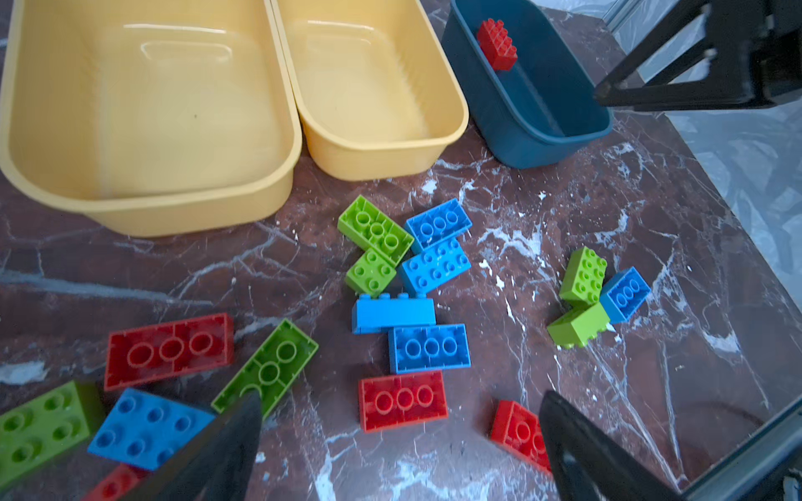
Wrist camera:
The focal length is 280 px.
After mirroring the image left-to-right, is the teal tub at column 541, row 143 on the right or left side?
left
Subtracting the camera distance of the flat red brick at column 402, row 401 from that of the delivered red brick at column 497, row 43, is the result negative or positive?
positive
Suppose the picture is shown in a mirror. Does the teal tub at column 541, row 143 then appear on the right?
no
Suppose the photo is turned upside down. Does the flat red brick at column 402, row 401 end up nearer the top than the delivered red brick at column 497, row 43?
yes
Turn the image upside down: which of the flat red brick at column 402, row 401 or the delivered red brick at column 497, row 43 would now appear lower?
the delivered red brick
